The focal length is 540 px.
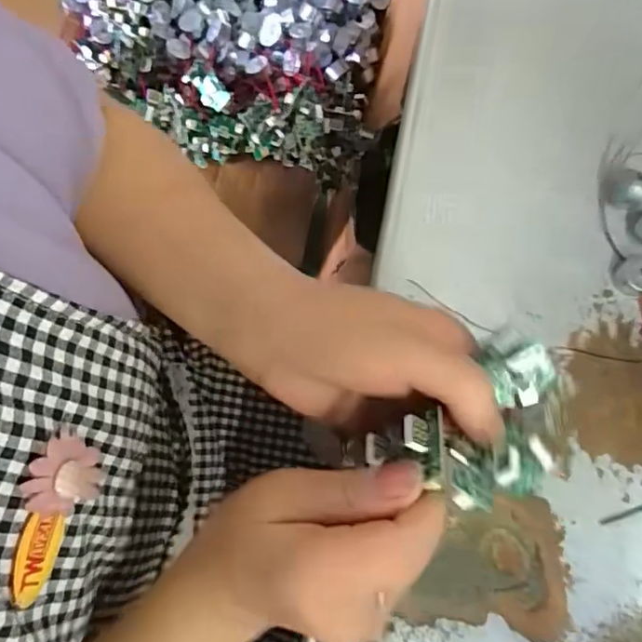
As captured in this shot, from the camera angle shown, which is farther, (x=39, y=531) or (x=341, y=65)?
(x=341, y=65)

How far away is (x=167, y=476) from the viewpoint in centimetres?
37.6

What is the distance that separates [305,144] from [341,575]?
38.9 centimetres

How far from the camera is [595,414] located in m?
0.345

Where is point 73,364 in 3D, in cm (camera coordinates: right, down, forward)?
(-10.5, 1.8, 22.5)

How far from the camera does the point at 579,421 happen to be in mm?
343

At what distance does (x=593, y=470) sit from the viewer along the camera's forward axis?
0.338m

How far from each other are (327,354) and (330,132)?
0.324 metres

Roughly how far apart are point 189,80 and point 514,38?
0.290 meters

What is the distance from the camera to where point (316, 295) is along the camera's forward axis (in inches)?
9.00

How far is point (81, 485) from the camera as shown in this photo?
22.2cm

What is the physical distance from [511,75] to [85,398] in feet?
1.147

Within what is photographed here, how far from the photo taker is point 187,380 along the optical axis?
1.420 ft

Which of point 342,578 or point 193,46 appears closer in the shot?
point 342,578

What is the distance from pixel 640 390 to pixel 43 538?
1.132ft

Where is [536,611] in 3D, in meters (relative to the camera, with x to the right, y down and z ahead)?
(0.125, 0.169, 0.319)

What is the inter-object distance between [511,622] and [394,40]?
0.525 metres

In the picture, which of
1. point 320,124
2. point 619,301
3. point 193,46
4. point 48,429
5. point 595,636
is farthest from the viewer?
point 193,46

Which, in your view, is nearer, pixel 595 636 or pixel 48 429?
pixel 48 429

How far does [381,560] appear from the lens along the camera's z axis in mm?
192

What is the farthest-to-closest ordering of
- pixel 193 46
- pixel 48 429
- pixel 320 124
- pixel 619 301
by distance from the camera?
pixel 193 46 > pixel 320 124 > pixel 619 301 > pixel 48 429

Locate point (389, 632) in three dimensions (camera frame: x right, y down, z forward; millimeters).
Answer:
(38, 176, 306)

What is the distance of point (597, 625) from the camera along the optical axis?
32.1 cm
